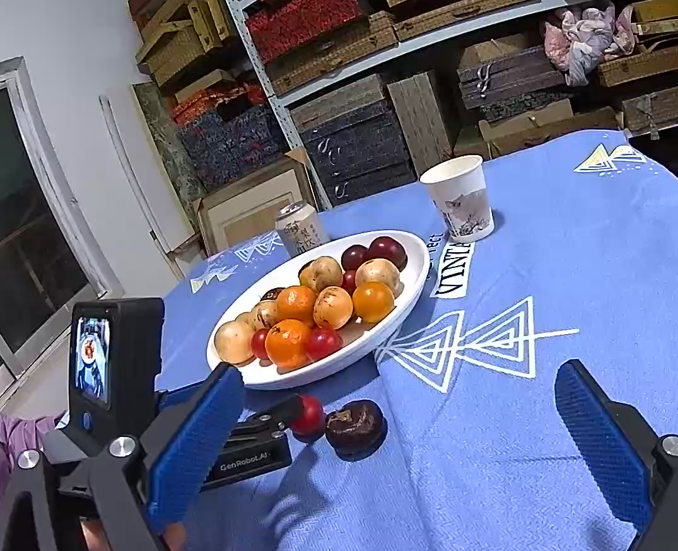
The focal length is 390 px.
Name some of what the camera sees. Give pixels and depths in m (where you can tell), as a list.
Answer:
- plate (404, 295)
- loose tomato (308, 417): 0.262 m

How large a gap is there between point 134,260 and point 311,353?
1.50 meters

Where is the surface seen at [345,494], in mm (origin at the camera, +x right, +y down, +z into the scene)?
(0, 136, 215)

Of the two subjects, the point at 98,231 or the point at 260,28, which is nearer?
the point at 260,28

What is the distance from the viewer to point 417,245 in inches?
15.48

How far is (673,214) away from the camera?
260 millimetres

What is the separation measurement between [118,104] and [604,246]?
190.8 cm

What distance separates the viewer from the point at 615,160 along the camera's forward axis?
398mm

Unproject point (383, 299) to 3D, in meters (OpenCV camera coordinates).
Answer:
(0.039, 0.021, 0.338)

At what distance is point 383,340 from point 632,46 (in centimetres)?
128.9

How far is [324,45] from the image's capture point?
1262 millimetres

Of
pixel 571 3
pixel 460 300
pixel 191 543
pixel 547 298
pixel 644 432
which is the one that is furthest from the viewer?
pixel 571 3

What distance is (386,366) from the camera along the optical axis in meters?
0.30

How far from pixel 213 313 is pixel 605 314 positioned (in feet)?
1.74

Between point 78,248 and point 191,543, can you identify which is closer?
point 191,543

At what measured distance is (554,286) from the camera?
28.2 centimetres

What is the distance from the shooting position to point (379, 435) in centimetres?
23.7

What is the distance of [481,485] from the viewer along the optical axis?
0.574ft
